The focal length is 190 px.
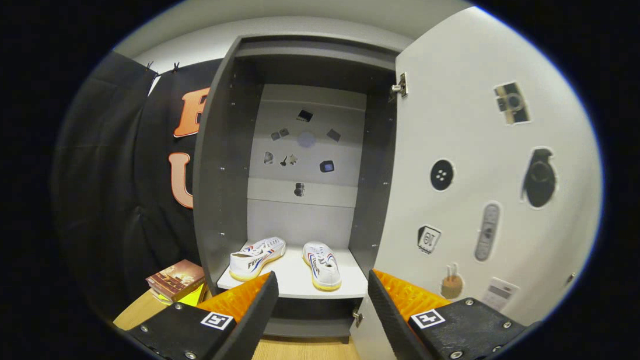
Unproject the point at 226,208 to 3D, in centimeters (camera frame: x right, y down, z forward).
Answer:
(-21.3, 6.9, 39.6)

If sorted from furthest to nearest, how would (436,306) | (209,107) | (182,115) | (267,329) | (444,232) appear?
(182,115) → (267,329) → (209,107) → (444,232) → (436,306)

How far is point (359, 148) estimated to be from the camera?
1.947 ft

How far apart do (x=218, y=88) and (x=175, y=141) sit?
0.79m

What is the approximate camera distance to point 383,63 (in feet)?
1.06

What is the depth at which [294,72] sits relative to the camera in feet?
1.43

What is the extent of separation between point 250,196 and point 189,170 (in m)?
0.50

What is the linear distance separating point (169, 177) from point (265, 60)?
856 millimetres

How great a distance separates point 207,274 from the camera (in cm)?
28.5

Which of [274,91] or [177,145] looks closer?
[274,91]

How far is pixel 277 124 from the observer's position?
0.56 m

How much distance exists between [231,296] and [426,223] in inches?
9.00

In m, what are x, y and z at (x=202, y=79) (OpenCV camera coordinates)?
(-0.670, -0.680, 0.785)

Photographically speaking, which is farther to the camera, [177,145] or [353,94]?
[177,145]

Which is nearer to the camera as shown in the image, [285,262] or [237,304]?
[237,304]

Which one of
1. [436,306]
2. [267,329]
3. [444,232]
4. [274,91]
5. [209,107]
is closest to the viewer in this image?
[436,306]

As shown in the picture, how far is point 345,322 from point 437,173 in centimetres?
53.8

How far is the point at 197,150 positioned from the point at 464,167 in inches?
14.40

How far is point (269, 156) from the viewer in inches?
22.44

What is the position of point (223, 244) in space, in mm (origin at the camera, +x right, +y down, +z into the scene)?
(-221, 162, 372)

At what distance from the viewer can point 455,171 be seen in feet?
0.56

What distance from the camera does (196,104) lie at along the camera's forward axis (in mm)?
785

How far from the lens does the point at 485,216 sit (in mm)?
119
